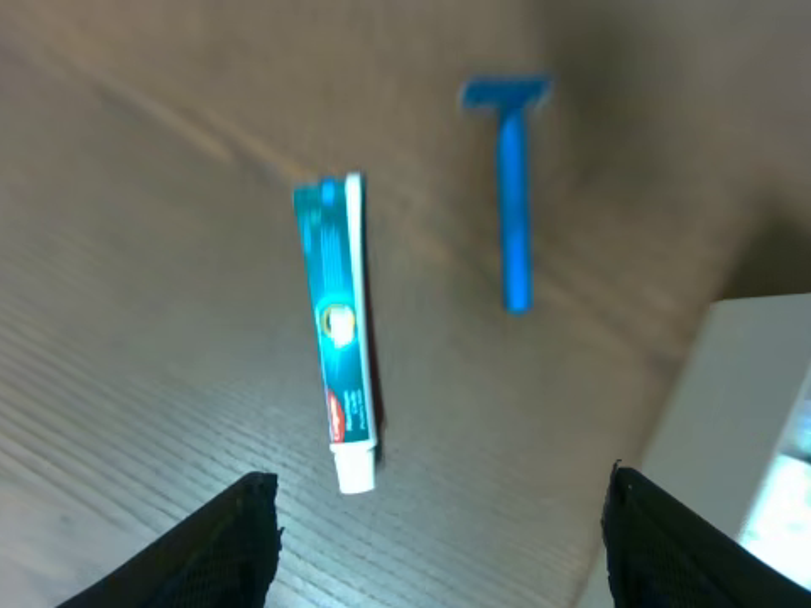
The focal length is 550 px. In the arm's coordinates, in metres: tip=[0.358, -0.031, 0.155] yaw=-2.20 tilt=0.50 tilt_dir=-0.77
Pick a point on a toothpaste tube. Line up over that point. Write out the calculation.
Toothpaste tube: pixel (330, 205)
Going straight down, the gripper lands at: (399, 386)
Error right in the image ≈ -0.034 m
Error up in the image ≈ 0.085 m
Image right, in the arm's axes = (cos(yaw), sin(yaw)) = (cos(-2.20), sin(-2.20)) = (-0.589, -0.808)
Image up, in the arm's axes = (-sin(yaw), cos(yaw)) = (0.808, -0.589)
Move = error right × image right + error up × image up = -0.034 × (-0.589, -0.808) + 0.085 × (0.808, -0.589) = (0.089, -0.023) m
Target = tip + move = (0.358, -0.031) + (0.089, -0.023) = (0.447, -0.054) m
Distance to move = √(0.089² + (-0.023)²) = 0.092 m
Lined up already (within 0.02 m)? 0.092 ≥ 0.02, so no
